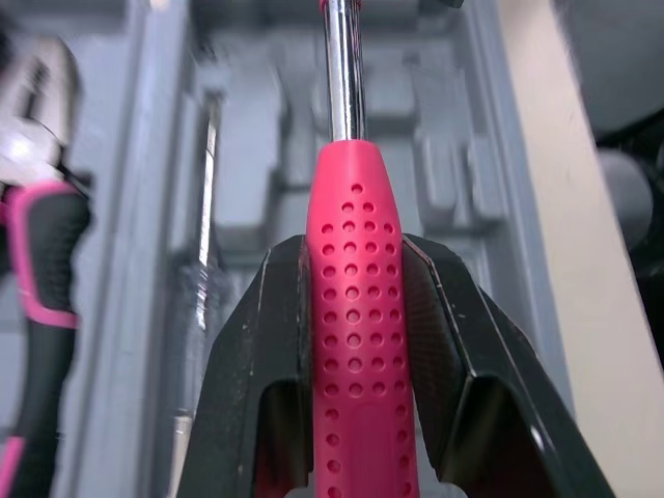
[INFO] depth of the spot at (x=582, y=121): 150 mm
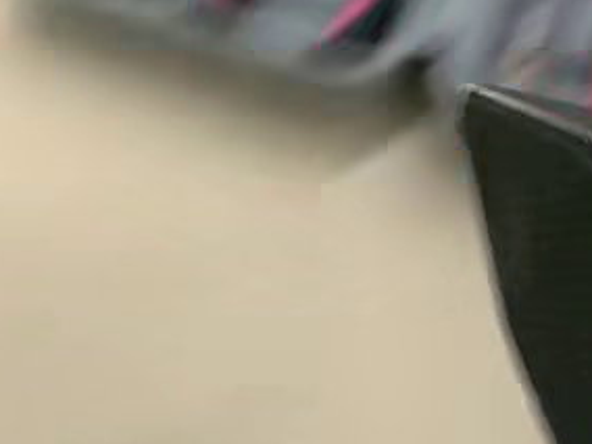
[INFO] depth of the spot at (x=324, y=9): 230 mm
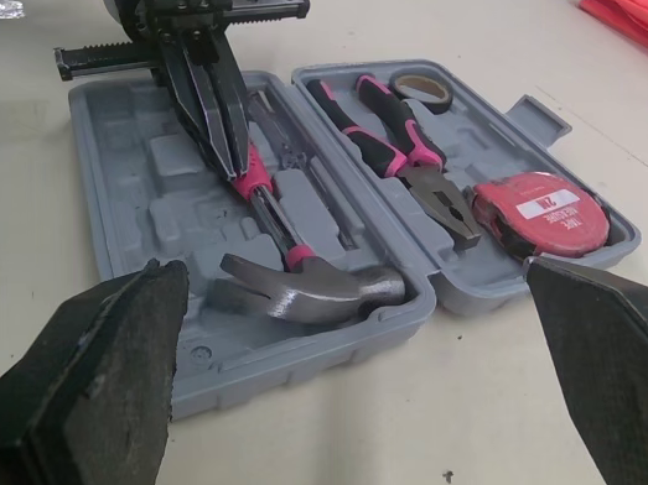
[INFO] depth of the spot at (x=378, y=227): 220 mm
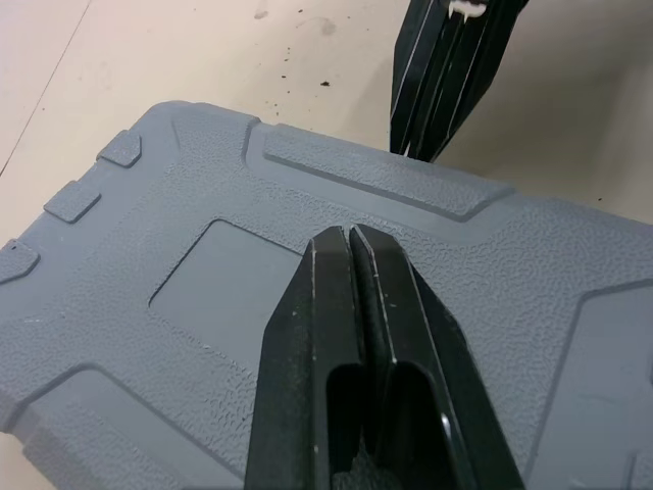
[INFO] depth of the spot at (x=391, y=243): 86 mm
